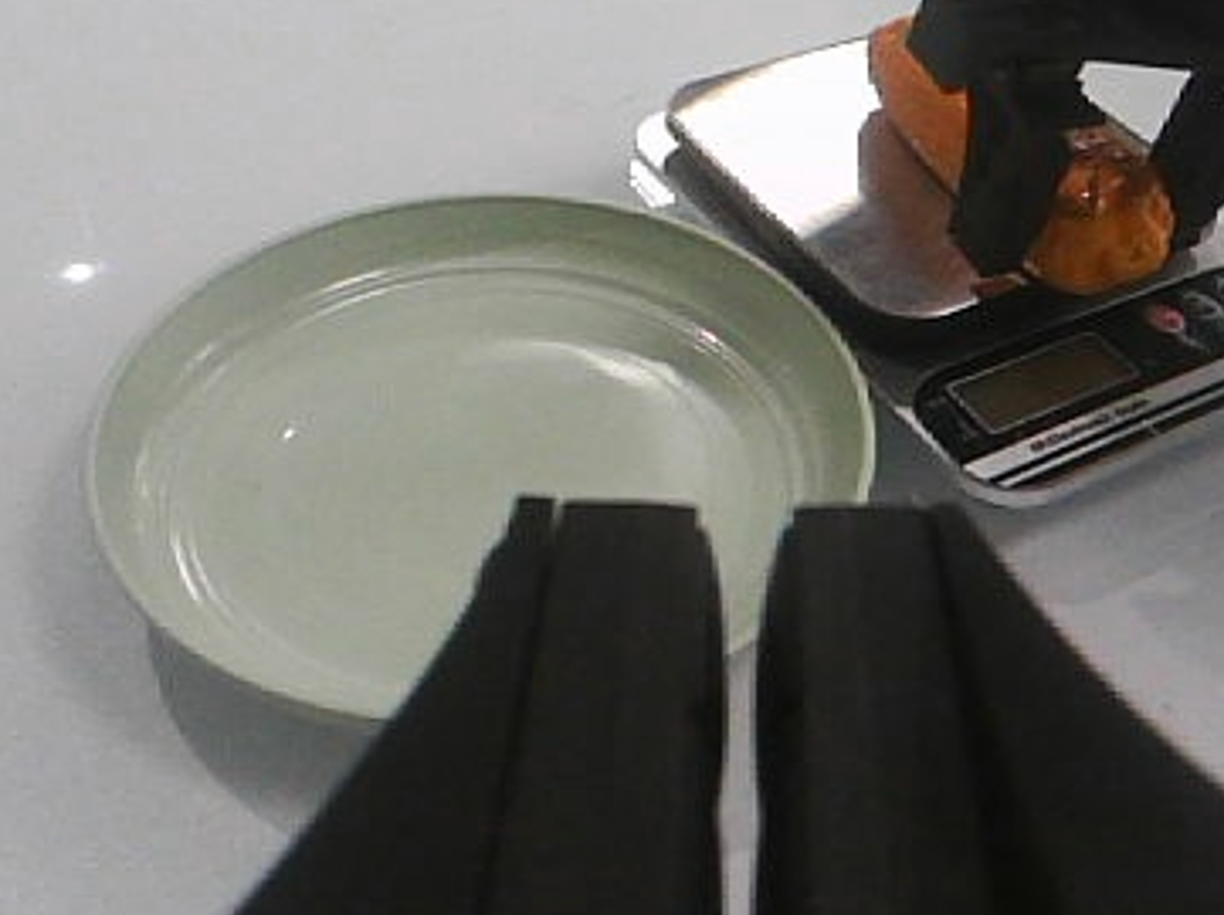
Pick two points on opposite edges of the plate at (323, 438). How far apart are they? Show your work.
Physical size ~ 19.4 cm
Opposite edges: (97, 520), (855, 368)
Size in pixels = sqrt((855 - 97)**2 + (520 - 368)**2) = 773 px
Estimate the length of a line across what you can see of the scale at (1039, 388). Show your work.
Physical size ~ 20.3 cm
Opposite edges: (649, 120), (1209, 426)
Size in pixels = sqrt((1209 - 649)**2 + (426 - 120)**2) = 638 px
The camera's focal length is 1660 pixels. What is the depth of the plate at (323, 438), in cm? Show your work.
Depth = focal length * physical size / size in pixels = 1660 * 19.4 / 773 = 41.7 cm
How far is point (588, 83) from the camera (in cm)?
62.7
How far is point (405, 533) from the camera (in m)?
0.422
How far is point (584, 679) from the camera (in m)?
0.091
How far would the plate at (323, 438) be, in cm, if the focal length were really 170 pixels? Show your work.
Depth = focal length * physical size / size in pixels = 170 * 19.4 / 773 = 4.3 cm
